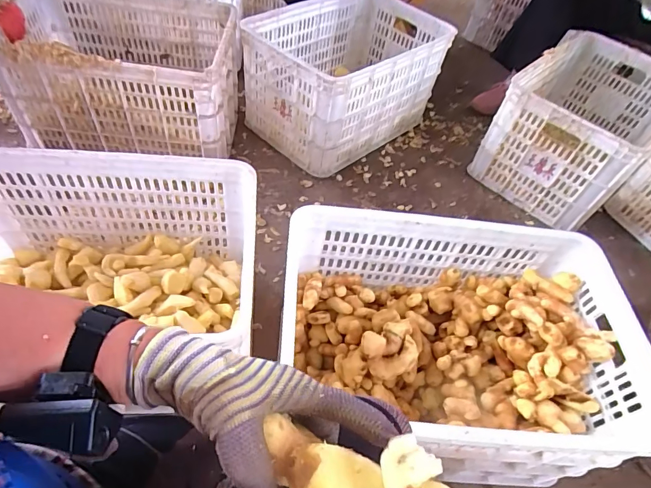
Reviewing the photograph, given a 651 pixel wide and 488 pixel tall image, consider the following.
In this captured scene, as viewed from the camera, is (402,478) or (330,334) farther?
(330,334)

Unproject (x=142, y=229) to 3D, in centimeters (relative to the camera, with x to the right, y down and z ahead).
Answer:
(-37.2, -2.8, 83.1)

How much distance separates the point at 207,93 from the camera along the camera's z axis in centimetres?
92.4

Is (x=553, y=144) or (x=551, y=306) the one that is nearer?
(x=551, y=306)

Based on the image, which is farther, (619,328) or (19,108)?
(19,108)

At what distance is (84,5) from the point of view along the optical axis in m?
1.063

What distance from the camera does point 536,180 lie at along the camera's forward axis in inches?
44.59

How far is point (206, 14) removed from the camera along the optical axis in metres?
1.094

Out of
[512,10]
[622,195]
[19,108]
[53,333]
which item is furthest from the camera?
[512,10]

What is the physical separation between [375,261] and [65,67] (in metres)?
0.736

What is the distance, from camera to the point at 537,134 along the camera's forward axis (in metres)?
1.083

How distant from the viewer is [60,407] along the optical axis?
0.251 meters

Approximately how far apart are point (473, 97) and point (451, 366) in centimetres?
109.0

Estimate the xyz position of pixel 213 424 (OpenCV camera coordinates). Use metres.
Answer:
(-0.065, 0.104, 0.231)

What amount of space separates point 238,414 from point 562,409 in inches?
24.30

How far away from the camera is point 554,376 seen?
67.3 centimetres

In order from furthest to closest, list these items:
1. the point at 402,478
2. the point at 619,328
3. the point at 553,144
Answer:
the point at 553,144 → the point at 619,328 → the point at 402,478

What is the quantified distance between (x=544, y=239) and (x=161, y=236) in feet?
2.333

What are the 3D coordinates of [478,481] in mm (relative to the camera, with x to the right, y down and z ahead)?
(262, 409, 699)

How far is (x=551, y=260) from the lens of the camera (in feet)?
2.516

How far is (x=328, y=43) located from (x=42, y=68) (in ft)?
2.717

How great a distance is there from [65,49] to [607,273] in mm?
1076

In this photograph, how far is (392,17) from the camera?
1.346m
